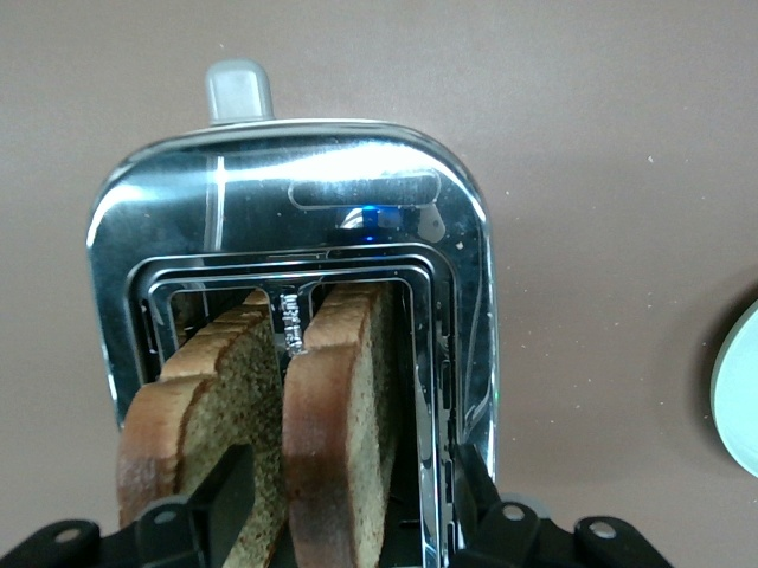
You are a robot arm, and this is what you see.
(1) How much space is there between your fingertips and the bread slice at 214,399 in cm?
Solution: My estimate: 5.4 centimetres.
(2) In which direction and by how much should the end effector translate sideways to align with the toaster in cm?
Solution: 2.1 centimetres to the left.
